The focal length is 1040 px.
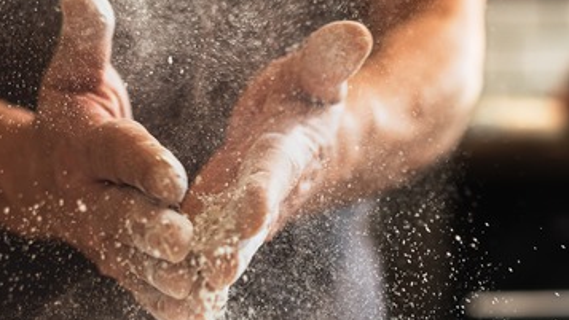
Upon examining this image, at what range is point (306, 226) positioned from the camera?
0.95 m

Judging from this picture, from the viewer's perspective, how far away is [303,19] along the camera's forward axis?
100cm

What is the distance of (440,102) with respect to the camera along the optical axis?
1.06 m

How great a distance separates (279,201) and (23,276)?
295 mm

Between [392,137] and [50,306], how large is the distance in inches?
14.5

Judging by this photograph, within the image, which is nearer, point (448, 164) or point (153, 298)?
point (153, 298)

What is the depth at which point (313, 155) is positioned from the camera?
916 mm

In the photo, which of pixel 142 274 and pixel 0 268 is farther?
pixel 0 268

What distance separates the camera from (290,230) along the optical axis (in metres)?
0.94

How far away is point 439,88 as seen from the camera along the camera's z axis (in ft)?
3.48

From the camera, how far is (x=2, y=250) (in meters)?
1.00

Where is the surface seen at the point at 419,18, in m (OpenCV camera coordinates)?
(0.13, -0.14, 1.05)

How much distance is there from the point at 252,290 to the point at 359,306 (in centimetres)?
11

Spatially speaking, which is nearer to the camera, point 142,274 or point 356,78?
point 142,274

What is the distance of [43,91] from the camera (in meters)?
0.94

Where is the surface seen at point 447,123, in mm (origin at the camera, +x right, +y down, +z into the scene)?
(164, -36, 1070)

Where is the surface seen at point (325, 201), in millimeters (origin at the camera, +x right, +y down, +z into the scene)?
(38, 38, 964)

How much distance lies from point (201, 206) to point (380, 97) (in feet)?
0.80

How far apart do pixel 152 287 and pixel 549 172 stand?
116cm

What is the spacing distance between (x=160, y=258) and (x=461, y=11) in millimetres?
442

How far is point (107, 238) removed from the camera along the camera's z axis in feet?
2.81
